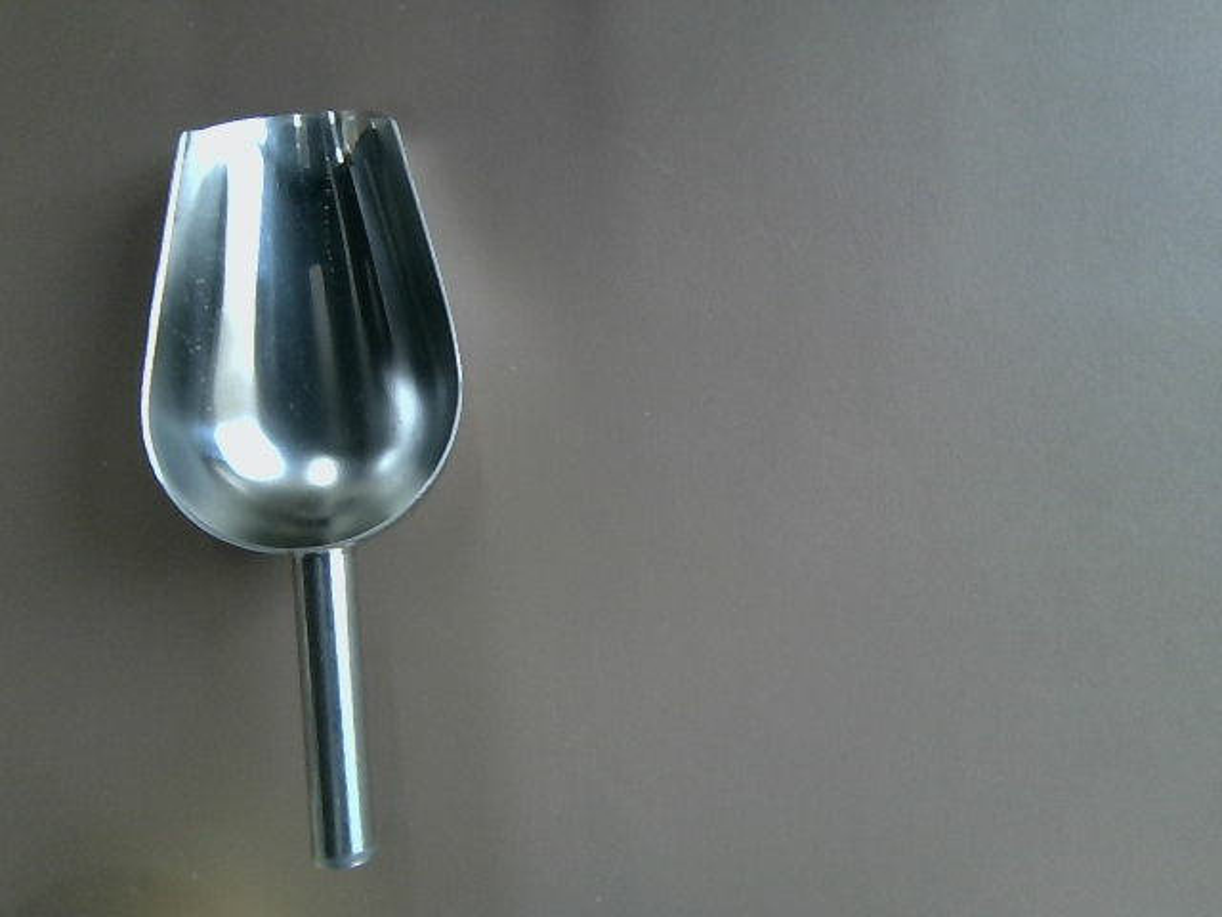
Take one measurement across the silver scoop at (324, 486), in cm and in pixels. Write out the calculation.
Actual span ≈ 7.8 cm
Edge pixels: (153, 466), (417, 498)
Apparent span = √((417 - 153)² + (498 - 466)²) = 266 px
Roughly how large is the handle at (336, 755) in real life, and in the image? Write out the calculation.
Actual span ≈ 9.7 cm
Edge pixels: (322, 551), (344, 868)
Apparent span = √((344 - 322)² + (868 - 551)²) = 318 px
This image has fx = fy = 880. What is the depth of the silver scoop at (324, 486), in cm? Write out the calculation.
Depth = focal length · actual span / apparent span = 880 · 7.8 / 266 = 25.8 cm
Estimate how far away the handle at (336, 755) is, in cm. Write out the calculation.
Depth = focal length · actual span / apparent span = 880 · 9.7 / 318 = 26.8 cm
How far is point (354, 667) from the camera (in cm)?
28.8
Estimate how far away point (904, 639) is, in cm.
31.6
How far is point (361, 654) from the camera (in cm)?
31.4
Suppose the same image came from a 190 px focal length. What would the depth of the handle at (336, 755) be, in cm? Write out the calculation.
Depth = focal length · actual span / apparent span = 190 · 9.7 / 318 = 5.8 cm
